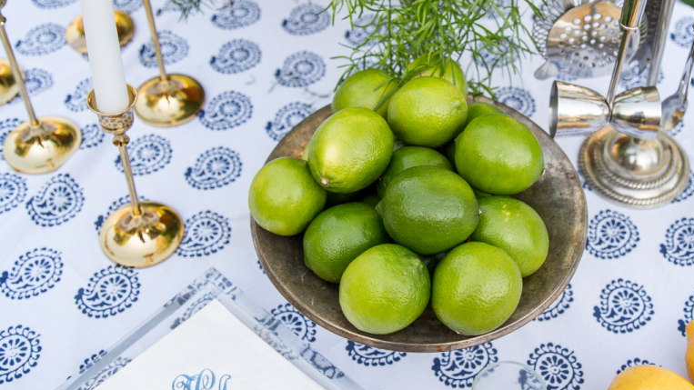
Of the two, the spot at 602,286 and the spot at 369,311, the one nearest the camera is the spot at 369,311.
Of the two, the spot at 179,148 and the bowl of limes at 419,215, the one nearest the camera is the bowl of limes at 419,215.
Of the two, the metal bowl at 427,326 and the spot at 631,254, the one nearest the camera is the metal bowl at 427,326.
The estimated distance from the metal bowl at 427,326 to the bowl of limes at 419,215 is seven centimetres.
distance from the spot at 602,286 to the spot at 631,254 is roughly four centimetres
